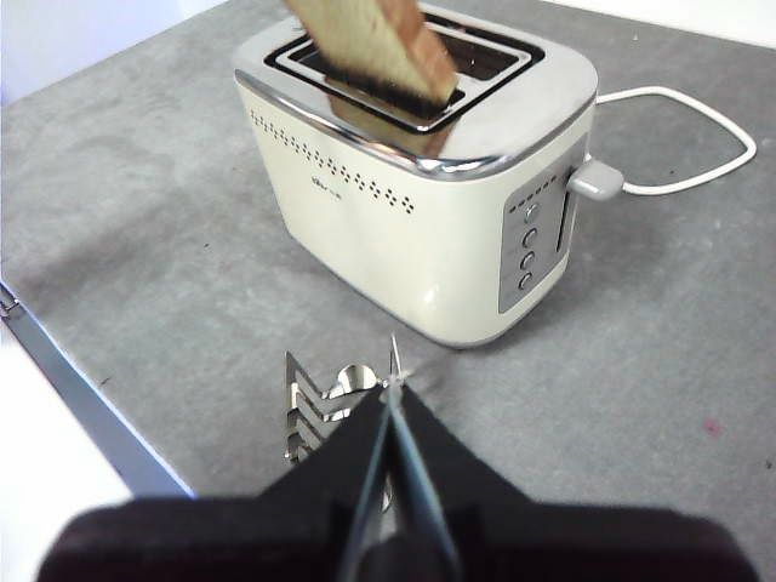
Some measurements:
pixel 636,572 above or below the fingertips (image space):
Below.
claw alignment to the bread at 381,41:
Left: 0.008 m, up: 0.090 m.
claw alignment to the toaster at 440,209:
Right: 0.025 m, up: 0.003 m.
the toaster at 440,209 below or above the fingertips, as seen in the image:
Above.
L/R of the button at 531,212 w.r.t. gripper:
Right.
